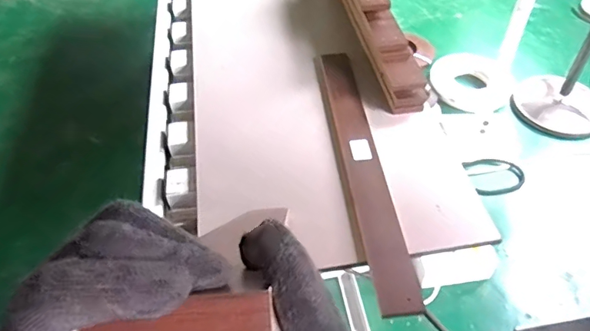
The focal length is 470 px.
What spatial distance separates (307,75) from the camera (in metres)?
1.294

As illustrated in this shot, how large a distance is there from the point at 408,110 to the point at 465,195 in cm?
27.2

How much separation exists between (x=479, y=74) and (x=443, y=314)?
1.258 metres

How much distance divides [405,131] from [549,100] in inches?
58.94

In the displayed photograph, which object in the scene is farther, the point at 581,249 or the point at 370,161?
the point at 581,249

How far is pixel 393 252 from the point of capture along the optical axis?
0.912 metres

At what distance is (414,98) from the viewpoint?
3.830 feet

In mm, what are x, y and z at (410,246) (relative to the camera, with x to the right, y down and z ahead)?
(226, 159, 924)

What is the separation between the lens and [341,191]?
1.028m

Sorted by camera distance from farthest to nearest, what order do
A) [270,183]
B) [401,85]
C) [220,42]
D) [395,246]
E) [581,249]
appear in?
[581,249], [220,42], [401,85], [270,183], [395,246]

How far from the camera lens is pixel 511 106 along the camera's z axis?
7.617 feet

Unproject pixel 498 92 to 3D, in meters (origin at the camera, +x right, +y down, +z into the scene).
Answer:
(0.917, -0.331, 2.110)

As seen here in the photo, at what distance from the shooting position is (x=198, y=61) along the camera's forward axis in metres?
1.376

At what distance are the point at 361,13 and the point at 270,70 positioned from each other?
0.295 meters

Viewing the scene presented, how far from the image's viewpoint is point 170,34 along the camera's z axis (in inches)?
59.99

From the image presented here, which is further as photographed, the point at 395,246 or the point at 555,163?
the point at 555,163

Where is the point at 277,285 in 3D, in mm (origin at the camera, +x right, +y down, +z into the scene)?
(-7, 50, 200)

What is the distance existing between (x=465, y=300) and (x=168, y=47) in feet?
4.365

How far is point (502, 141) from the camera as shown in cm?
214.6

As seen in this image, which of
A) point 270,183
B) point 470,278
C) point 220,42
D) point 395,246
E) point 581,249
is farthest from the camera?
point 581,249

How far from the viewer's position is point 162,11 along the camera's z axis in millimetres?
1606

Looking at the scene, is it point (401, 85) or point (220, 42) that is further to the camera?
point (220, 42)

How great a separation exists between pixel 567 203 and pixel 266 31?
163.0cm
